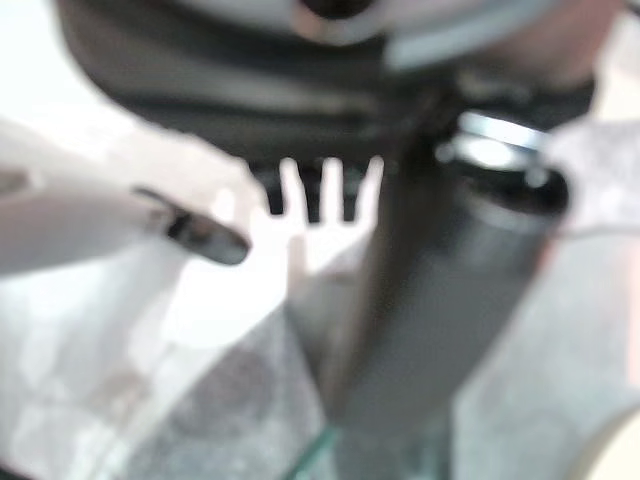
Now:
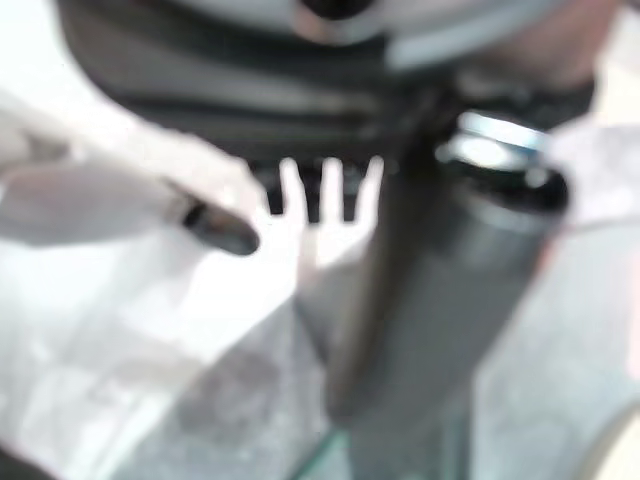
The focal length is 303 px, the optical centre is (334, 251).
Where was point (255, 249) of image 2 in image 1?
[244, 258]
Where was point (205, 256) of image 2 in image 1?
[193, 264]
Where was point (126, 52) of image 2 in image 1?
on the gripper
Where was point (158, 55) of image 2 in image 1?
on the gripper
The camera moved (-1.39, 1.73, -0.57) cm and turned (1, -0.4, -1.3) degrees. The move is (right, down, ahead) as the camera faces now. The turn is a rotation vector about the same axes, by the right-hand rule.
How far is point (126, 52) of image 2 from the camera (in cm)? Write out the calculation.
Same point in image 1: it moves with the camera, so can't triangulate
Depth by eye ~ 4.0 cm
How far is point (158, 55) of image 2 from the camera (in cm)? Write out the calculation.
Same point in image 1: it moves with the camera, so can't triangulate
Depth by eye ~ 4.0 cm
